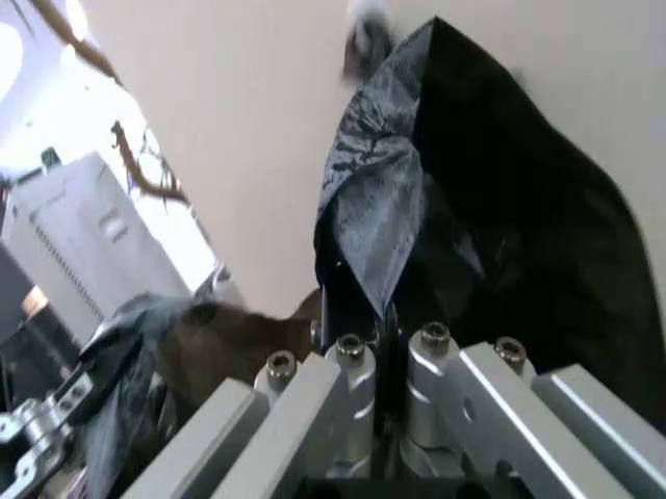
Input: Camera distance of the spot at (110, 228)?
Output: 127.5 cm.
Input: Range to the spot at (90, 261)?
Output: 122.6 cm.
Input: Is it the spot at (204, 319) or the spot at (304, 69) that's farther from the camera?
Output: The spot at (304, 69).
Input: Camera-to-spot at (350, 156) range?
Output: 11.9 cm.
